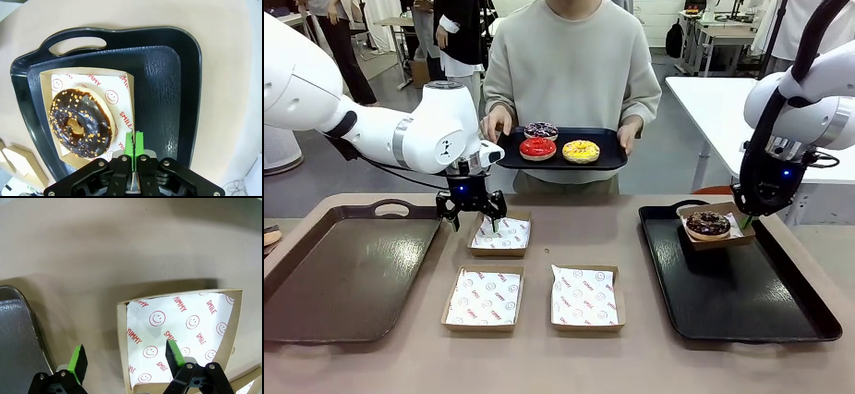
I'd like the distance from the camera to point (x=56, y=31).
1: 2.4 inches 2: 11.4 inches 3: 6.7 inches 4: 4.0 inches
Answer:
3
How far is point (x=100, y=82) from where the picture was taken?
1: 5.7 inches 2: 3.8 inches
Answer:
1
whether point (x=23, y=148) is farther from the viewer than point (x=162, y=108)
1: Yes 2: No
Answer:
1
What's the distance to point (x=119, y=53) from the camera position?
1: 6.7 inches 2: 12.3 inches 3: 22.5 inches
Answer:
1
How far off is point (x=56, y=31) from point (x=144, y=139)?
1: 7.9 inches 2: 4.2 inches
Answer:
1
